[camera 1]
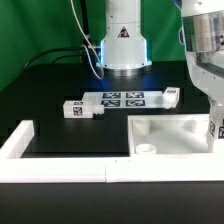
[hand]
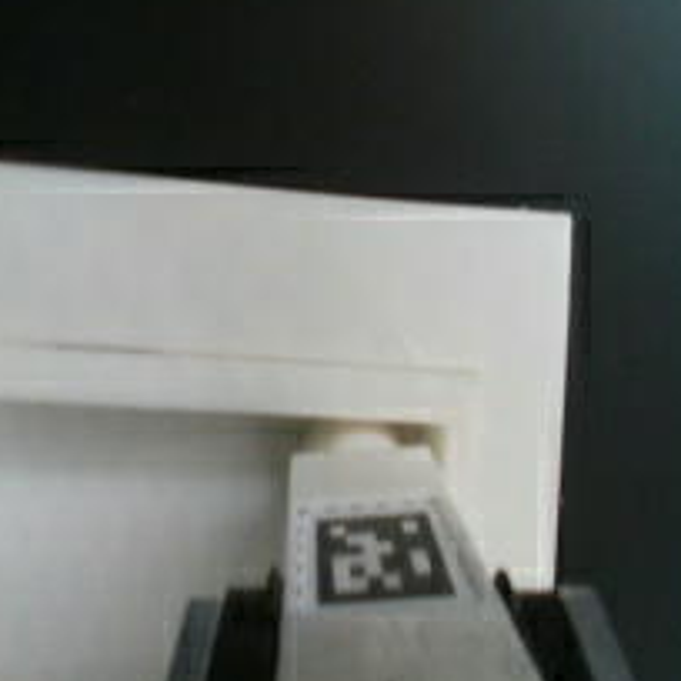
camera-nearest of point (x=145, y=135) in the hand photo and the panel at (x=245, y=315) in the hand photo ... The panel at (x=245, y=315) in the hand photo
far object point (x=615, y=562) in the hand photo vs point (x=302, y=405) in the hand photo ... Point (x=615, y=562) in the hand photo
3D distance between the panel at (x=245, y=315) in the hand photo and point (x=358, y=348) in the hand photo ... 2.4 cm
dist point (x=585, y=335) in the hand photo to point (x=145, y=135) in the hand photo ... 12.1 cm
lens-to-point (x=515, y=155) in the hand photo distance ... 14.0 cm
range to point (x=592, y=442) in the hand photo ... 14.8 cm
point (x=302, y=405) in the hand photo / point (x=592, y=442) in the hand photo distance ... 8.7 cm
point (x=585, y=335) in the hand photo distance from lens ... 14.5 cm
